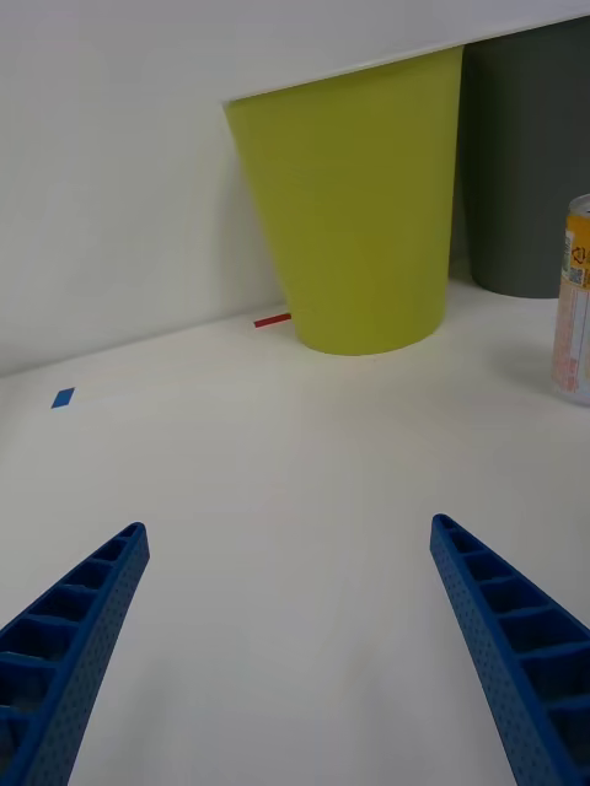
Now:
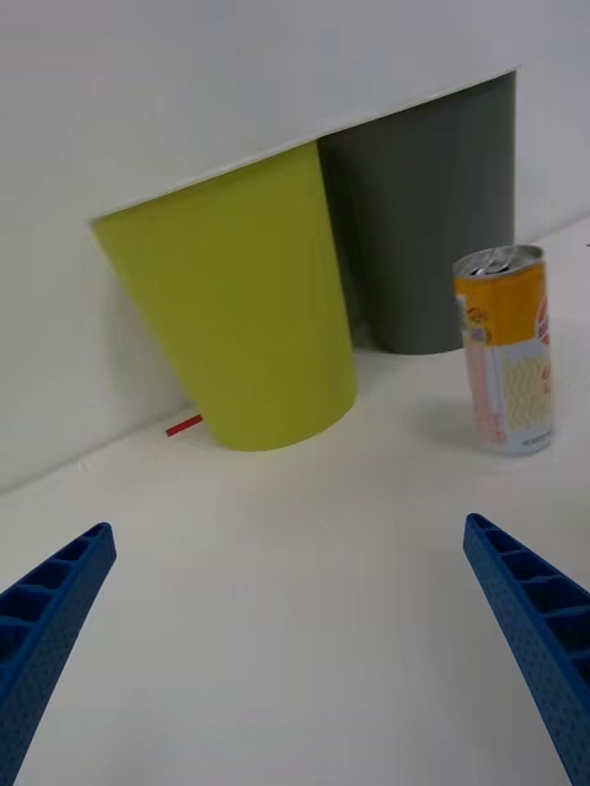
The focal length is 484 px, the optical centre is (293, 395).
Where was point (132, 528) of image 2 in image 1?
[213, 398]
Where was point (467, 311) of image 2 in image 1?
[572, 250]
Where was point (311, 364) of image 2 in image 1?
[404, 281]
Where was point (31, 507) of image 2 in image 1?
[130, 365]
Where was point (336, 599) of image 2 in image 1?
[379, 486]
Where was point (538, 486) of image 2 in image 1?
out of view
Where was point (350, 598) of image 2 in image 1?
[392, 487]
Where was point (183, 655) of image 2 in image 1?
[242, 499]
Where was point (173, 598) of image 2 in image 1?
[240, 457]
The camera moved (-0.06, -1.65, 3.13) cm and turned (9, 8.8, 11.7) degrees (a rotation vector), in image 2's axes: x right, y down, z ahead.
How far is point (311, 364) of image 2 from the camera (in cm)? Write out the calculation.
Same point in image 1: (404, 281)
Lens distortion: small
With the camera's turn undone = (404, 281) rotated by (-9, -8.8, -11.7) degrees = (310, 348)
Disparity in y = 348 - 364 = -16 px
Pixels from centre = 348 - 395 = -47 px
Depth = (focal length · move down - pixels from centre · move ahead) / disparity = (484 · (-1.65) - (-47) · 3.13) / (-16) = (-798.6 - (-147.11)) / (-16) = -651.49 / (-16) = 40.7 cm
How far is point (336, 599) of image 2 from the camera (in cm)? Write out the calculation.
Same point in image 1: (379, 486)
Lens distortion: small
With the camera's turn undone = (379, 486) rotated by (-9, -8.8, -11.7) degrees = (331, 552)
Disparity in y = 552 - 599 = -47 px
Pixels from centre = 552 - 395 = 157 px
Depth = (focal length · move down - pixels from centre · move ahead) / disparity = (484 · (-1.65) - 157 · 3.13) / (-47) = (-798.6 - 491.41) / (-47) = -1290.01 / (-47) = 27.4 cm
